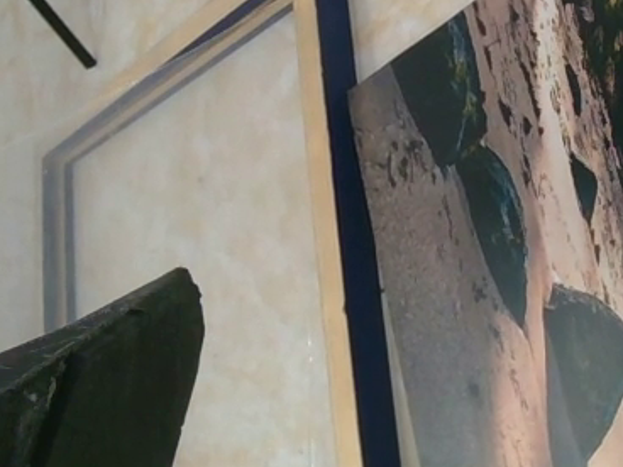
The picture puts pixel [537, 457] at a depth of 22.9 cm.
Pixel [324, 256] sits 30.2 cm from the camera.
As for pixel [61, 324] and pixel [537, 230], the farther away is pixel [61, 324].
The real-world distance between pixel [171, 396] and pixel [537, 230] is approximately 13.9 cm.
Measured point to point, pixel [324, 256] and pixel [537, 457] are 11.6 cm apart.
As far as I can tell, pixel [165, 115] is 45.6 cm from the camera.
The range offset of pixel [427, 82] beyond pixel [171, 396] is 13.9 cm.
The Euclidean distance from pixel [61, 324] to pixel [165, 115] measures 18.8 cm.
